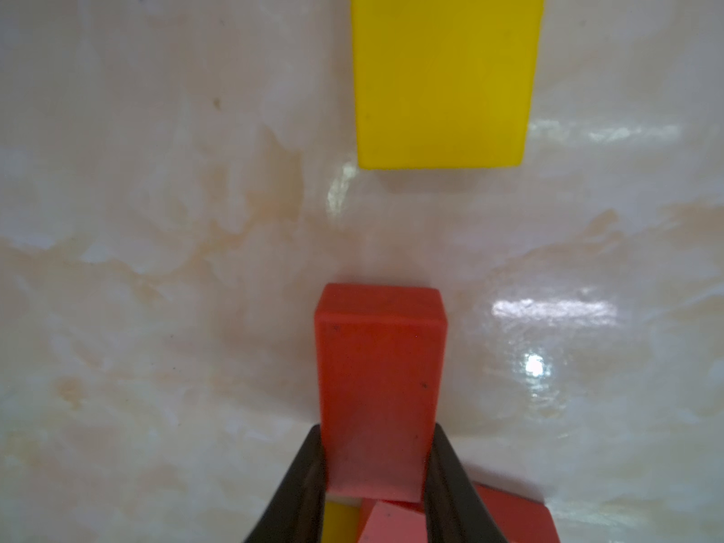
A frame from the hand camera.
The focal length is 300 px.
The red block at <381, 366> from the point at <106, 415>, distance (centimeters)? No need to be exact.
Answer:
11 cm
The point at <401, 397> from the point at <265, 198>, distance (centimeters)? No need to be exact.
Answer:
6 cm
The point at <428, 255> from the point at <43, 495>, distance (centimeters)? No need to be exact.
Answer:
20 cm
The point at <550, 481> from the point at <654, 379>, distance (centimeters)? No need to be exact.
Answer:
5 cm
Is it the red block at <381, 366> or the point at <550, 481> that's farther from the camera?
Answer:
the point at <550, 481>
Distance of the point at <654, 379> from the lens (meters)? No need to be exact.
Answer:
0.08 m
